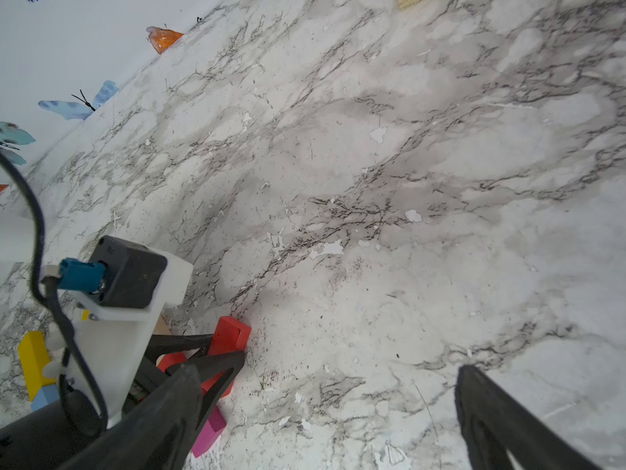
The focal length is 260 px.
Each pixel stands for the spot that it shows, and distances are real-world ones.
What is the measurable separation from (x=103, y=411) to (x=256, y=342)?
12.6 cm

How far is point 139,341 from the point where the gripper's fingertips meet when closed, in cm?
11.4

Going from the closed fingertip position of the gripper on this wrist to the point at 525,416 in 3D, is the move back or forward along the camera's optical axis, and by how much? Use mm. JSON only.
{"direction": "back", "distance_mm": 26}

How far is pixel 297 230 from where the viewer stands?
0.844 ft

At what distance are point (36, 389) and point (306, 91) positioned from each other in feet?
1.585

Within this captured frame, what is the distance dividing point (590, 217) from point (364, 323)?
0.547 ft

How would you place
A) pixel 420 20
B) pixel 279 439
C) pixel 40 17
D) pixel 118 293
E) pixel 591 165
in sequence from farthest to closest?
pixel 40 17 → pixel 420 20 → pixel 279 439 → pixel 591 165 → pixel 118 293

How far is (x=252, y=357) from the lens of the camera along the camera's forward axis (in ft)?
0.818

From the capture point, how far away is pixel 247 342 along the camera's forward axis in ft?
0.830

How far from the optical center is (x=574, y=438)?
5.92 inches

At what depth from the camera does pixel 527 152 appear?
18.9 cm

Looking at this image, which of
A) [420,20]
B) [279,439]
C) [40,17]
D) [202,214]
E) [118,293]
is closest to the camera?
[118,293]

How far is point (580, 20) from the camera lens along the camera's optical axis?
19.2 cm

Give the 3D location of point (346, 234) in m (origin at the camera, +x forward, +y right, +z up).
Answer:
(0.236, 0.030, 0.001)

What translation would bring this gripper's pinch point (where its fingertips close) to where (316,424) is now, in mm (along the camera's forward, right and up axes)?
(117, 0, -92)

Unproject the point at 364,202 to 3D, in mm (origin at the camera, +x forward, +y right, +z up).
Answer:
(234, 47, 27)

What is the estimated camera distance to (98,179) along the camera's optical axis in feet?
1.403

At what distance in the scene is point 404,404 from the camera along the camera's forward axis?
19.0cm

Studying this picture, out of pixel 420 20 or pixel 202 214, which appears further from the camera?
pixel 202 214

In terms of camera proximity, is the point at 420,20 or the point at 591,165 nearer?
the point at 591,165

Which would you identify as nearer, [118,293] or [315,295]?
[118,293]

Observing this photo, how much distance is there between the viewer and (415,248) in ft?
0.685

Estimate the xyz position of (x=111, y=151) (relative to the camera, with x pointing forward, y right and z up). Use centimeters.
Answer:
(42.7, -31.9, 12.4)

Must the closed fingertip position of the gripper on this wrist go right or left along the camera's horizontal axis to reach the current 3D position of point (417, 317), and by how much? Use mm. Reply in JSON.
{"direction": "right", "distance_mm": 76}

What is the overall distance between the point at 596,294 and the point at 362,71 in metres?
0.251

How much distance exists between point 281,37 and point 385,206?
9.69 inches

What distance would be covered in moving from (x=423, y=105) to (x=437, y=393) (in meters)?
0.216
